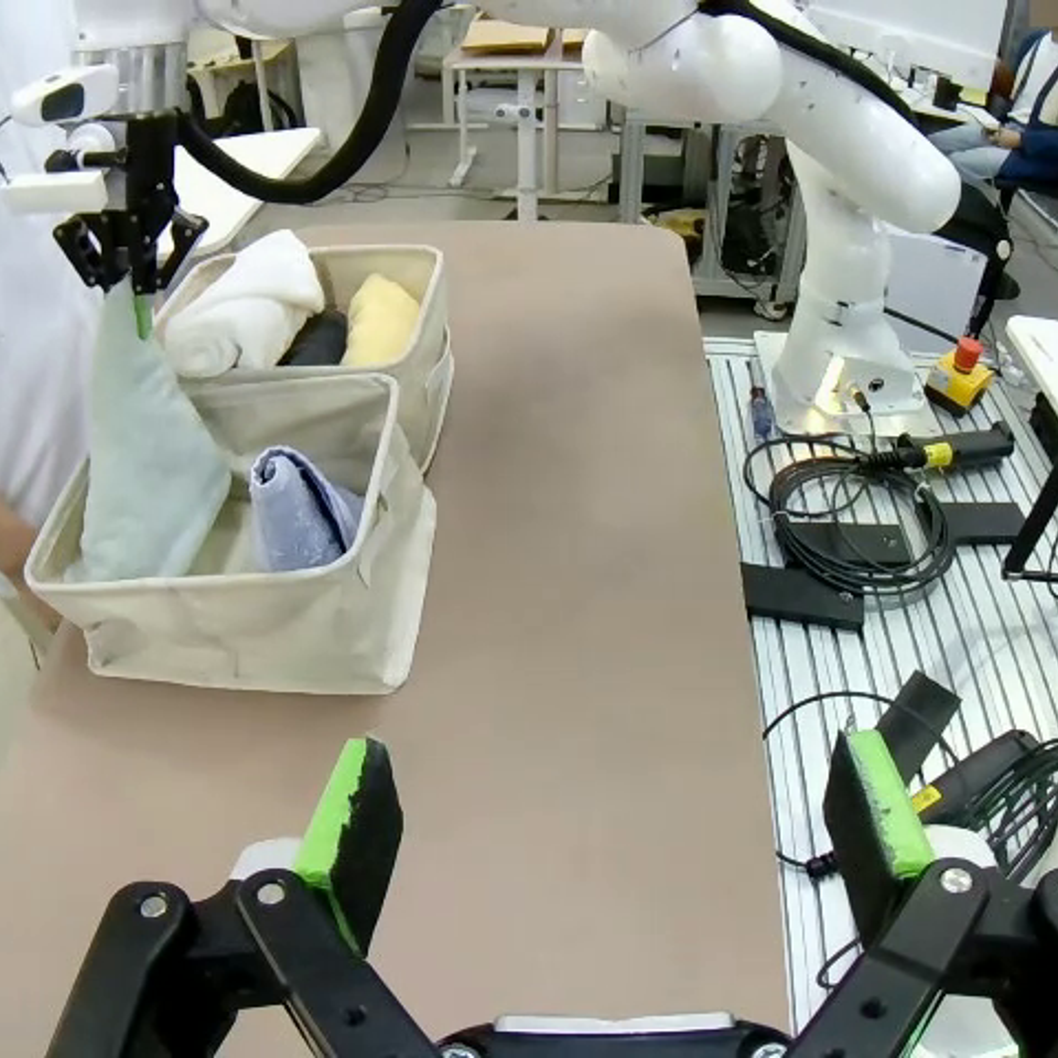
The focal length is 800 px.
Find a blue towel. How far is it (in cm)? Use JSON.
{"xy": [303, 516], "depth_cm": 46.5}
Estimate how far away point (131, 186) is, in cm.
44.1
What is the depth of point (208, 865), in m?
0.471
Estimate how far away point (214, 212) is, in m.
1.205
